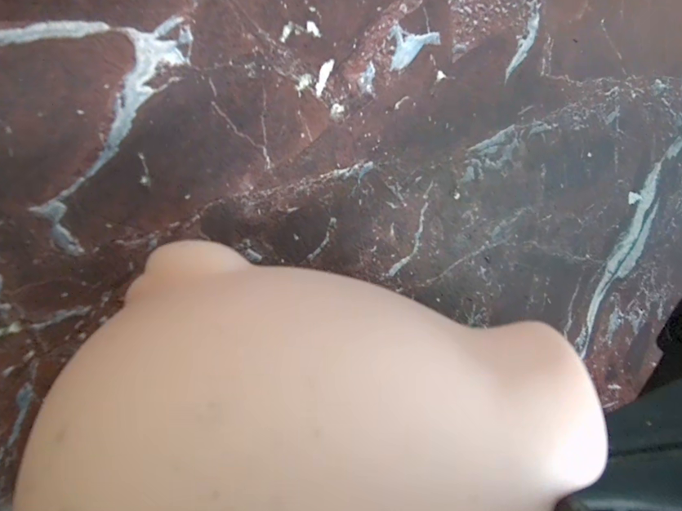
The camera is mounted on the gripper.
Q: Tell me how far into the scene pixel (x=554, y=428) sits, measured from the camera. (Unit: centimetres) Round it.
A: 9
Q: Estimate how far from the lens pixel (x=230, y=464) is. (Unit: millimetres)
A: 76
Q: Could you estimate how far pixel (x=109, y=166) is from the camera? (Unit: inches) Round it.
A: 5
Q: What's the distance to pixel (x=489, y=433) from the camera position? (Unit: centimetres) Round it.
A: 9
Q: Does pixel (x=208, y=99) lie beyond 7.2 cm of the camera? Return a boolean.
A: True
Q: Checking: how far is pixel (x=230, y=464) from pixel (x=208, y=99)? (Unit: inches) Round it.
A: 4
